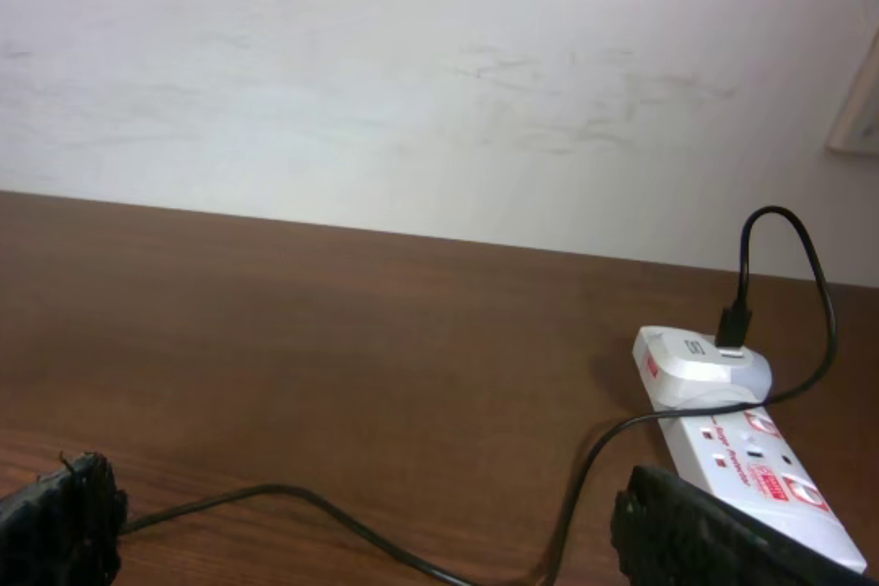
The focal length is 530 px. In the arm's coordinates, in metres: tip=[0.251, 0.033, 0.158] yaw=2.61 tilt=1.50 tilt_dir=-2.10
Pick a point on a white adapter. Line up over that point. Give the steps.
White adapter: pixel (734, 458)
Spot straight below the gripper: below the picture
Error right in the picture ≈ 0.211 m
Error up in the picture ≈ 0.153 m
Picture right, in the arm's axes = (cos(yaw), sin(yaw)) = (cos(2.61), sin(2.61)) = (-0.862, 0.507)
Picture up, in the arm's axes = (-sin(yaw), cos(yaw)) = (-0.507, -0.862)
Move = error right × picture right + error up × picture up = 0.211 × (-0.862, 0.507) + 0.153 × (-0.507, -0.862) = (-0.259, -0.025) m
Target = tip + move = (0.251, 0.033) + (-0.259, -0.025) = (-0.008, 0.008) m
Length of the move = √((-0.259)² + (-0.025)²) = 0.260 m
Lined up before the move (within 0.02 m)? 0.260 ≥ 0.02, so no
